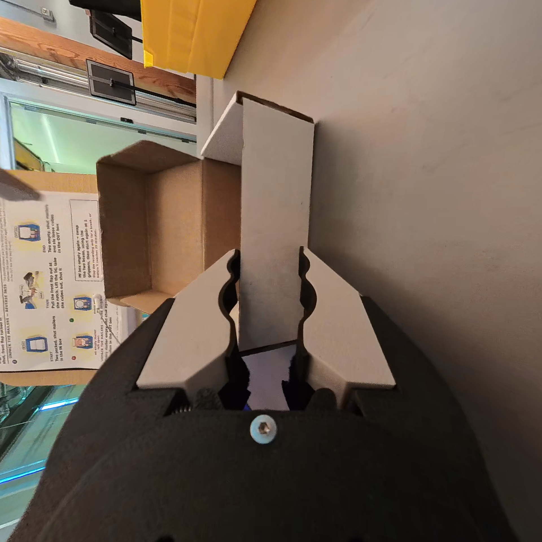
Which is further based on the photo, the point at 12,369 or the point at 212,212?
the point at 12,369

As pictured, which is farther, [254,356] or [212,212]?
[254,356]

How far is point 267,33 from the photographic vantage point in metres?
0.209

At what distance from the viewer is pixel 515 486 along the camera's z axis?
69 mm

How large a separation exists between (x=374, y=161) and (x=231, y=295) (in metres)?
0.095

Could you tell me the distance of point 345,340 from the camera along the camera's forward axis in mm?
75

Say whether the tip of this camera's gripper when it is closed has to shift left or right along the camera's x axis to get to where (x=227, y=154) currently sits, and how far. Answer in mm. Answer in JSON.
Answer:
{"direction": "left", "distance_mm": 38}

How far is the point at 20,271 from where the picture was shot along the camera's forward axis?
349 mm

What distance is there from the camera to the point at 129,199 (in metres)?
0.266

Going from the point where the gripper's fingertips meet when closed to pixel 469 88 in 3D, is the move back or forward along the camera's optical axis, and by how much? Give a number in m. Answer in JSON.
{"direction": "back", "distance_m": 0.075}

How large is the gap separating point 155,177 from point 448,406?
0.311m

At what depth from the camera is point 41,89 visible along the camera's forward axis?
290.2 cm

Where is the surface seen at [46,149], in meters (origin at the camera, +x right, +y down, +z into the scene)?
(-3.450, -1.874, 3.498)

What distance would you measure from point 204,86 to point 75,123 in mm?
4189

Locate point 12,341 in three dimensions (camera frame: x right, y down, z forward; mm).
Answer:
(-406, 111, 357)

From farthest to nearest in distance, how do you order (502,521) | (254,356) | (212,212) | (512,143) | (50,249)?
(50,249)
(254,356)
(212,212)
(512,143)
(502,521)

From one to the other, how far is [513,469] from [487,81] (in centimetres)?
12.3

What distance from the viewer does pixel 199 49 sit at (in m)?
0.277

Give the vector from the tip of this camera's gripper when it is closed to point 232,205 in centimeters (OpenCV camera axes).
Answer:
(-4.0, -5.4, 8.5)

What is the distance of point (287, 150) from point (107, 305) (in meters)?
0.378

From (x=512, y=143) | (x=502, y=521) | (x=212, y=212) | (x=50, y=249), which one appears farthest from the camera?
(x=50, y=249)

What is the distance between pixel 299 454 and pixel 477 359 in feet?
0.236

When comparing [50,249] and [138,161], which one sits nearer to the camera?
[138,161]

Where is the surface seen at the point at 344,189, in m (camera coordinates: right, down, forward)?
(0.042, -0.047, 0.130)

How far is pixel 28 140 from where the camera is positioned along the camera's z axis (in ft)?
10.952

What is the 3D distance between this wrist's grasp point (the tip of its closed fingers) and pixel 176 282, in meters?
0.156

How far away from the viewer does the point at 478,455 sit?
0.162 ft
